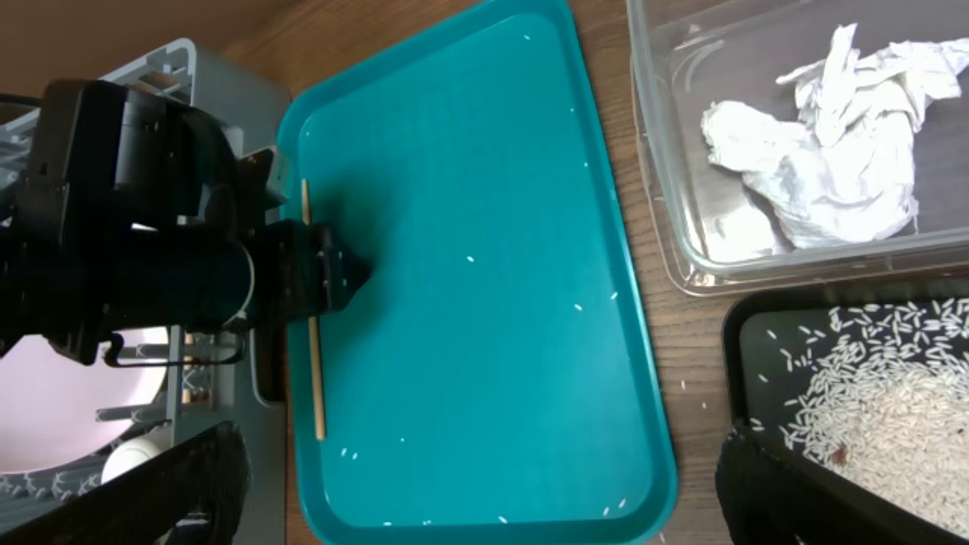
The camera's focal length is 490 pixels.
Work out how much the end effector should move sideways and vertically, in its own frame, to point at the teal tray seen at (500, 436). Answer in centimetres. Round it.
right: 1, down: 19
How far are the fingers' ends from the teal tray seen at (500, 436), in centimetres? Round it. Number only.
28
